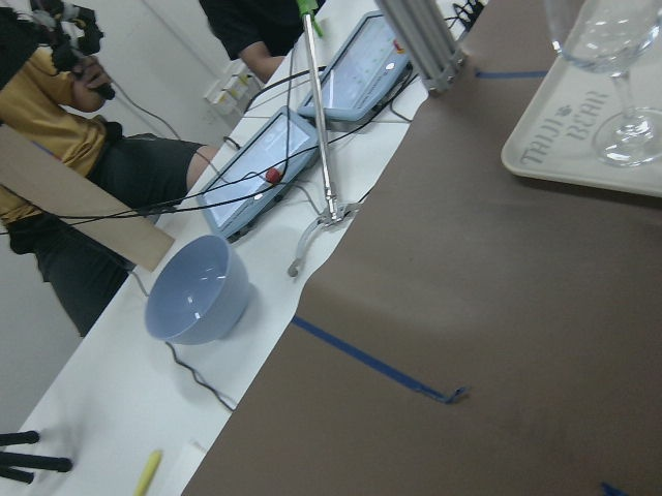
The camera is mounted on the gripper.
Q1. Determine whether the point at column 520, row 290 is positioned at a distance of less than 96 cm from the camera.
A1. yes

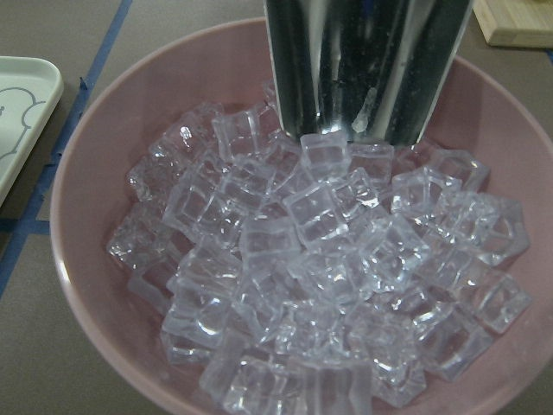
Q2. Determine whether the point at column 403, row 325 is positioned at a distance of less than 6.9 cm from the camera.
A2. no

